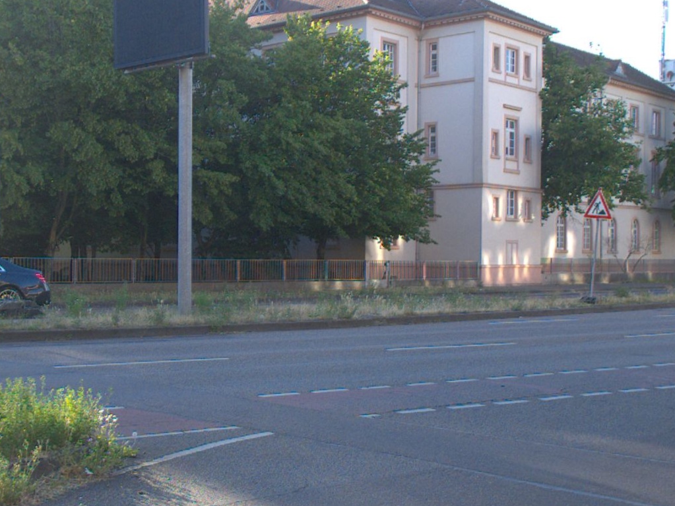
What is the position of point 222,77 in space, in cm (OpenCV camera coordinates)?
(-421, -615, 3895)

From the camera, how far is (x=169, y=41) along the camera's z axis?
62.5 ft

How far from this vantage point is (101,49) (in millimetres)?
34699

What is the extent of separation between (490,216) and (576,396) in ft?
137

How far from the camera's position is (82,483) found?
7.05 metres

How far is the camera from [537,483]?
7.69 metres

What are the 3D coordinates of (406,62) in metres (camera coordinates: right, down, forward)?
(3.48, -9.18, 54.46)

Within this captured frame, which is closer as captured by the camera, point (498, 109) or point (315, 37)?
point (315, 37)

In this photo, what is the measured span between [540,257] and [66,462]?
169ft

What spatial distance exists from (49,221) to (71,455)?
116 feet

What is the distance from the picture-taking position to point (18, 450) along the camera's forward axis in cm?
711

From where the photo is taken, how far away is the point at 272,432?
9218 millimetres

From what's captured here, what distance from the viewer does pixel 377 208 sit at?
43.8 metres

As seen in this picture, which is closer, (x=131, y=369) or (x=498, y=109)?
(x=131, y=369)

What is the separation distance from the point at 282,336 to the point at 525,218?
39.6 m

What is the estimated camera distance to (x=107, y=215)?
1525 inches

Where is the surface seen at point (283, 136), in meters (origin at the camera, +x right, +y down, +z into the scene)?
(-1.92, -3.91, 37.58)

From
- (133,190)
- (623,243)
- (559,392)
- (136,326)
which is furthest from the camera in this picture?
(623,243)

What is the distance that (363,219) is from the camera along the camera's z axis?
44010 mm

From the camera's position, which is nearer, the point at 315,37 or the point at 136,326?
the point at 136,326

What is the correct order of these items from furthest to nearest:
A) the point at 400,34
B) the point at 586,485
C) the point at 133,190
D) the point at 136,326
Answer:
the point at 400,34, the point at 133,190, the point at 136,326, the point at 586,485

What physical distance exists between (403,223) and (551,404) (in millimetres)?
33686

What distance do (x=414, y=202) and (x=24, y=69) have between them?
819 inches
